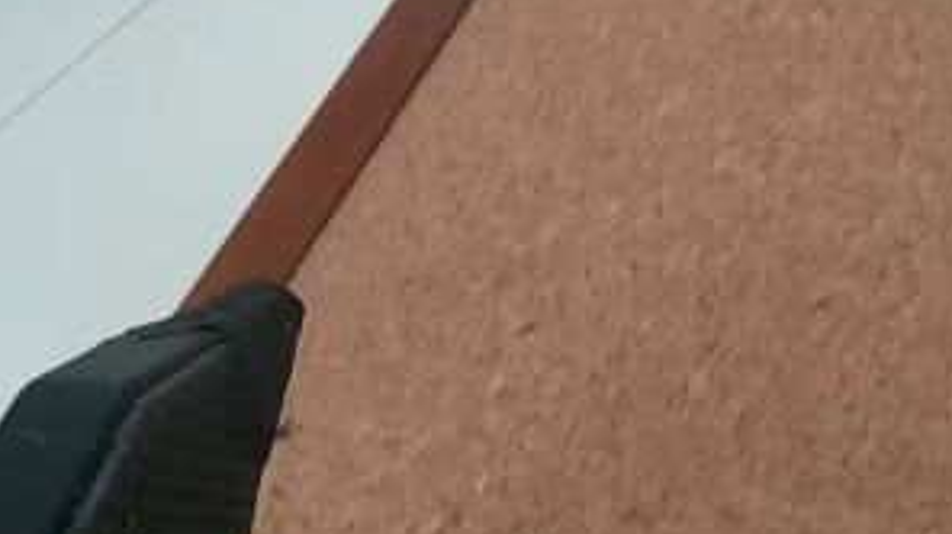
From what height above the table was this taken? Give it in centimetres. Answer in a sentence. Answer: The camera is at 14.9 centimetres.
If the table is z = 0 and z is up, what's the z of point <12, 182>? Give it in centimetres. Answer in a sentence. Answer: It's 0.0 centimetres up.
